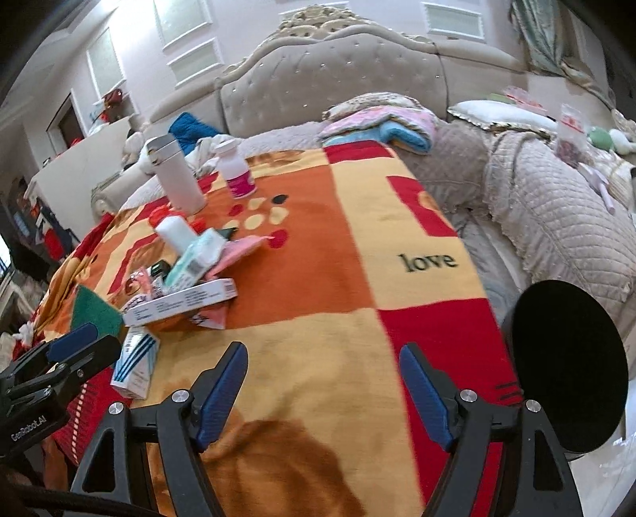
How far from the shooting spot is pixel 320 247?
0.844 ft

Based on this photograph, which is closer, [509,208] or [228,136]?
[509,208]

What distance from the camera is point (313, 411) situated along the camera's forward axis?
0.486 ft

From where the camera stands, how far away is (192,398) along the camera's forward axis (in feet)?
0.23

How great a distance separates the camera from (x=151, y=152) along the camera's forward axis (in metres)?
0.30

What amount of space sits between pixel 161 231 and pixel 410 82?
154.8cm

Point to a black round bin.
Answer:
(571, 366)

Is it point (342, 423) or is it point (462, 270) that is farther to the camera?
point (462, 270)

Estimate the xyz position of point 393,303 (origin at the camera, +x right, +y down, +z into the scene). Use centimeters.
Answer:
(6.0, 1.7, 19.5)

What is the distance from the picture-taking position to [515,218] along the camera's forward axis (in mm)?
705

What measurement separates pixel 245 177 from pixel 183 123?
1586 millimetres

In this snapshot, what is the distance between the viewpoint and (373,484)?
0.351ft

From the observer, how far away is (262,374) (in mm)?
175

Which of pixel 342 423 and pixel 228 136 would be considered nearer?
pixel 342 423

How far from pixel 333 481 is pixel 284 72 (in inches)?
66.15

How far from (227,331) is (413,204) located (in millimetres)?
261

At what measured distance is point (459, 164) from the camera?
0.84 metres

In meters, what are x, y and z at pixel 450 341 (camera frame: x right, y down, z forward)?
(0.098, 0.044, 0.163)
